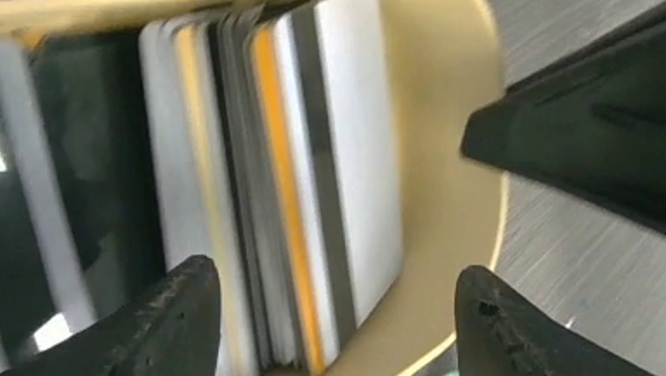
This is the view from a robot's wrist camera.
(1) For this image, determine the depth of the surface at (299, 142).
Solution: 16.4 centimeters
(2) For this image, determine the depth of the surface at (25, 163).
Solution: 13.6 centimeters
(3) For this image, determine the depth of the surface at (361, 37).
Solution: 17.8 centimeters
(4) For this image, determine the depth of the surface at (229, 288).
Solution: 17.1 centimeters
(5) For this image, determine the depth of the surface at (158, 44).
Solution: 14.6 centimeters
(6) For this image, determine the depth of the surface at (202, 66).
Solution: 15.1 centimeters
